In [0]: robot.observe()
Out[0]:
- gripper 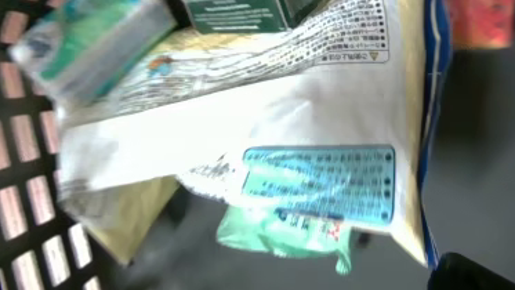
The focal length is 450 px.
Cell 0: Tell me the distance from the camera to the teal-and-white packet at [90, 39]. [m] 0.208 meters
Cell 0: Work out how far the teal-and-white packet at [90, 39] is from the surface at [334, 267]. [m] 0.183 meters
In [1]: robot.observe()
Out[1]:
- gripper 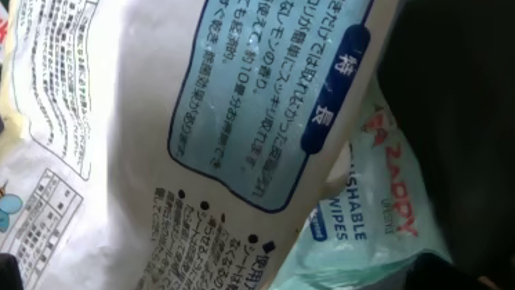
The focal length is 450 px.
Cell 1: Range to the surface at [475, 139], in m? 0.175 meters
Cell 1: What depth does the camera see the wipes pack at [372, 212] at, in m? 0.147 meters
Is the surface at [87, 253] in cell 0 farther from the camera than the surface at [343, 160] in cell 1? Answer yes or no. yes
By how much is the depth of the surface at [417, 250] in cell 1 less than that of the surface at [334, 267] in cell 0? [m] 0.117 meters
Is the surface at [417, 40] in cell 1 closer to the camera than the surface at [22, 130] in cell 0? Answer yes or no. yes
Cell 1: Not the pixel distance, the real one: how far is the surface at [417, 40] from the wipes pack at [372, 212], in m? 0.069 meters
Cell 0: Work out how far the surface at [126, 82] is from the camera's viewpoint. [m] 0.222 meters
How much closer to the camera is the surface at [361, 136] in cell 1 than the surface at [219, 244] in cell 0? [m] 0.134 meters
